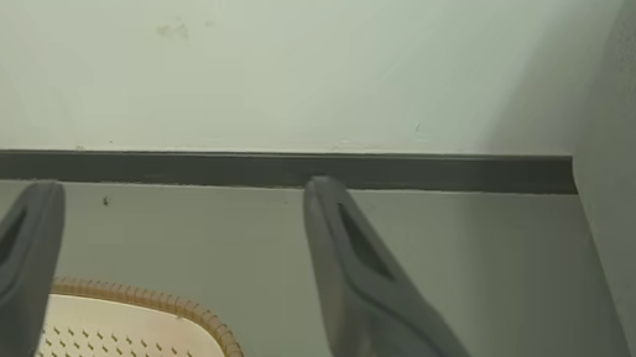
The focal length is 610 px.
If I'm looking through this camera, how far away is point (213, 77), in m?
0.614

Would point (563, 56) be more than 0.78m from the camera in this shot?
No

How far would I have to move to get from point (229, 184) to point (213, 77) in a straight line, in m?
0.139

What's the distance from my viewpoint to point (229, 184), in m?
0.699

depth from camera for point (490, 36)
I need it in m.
0.551

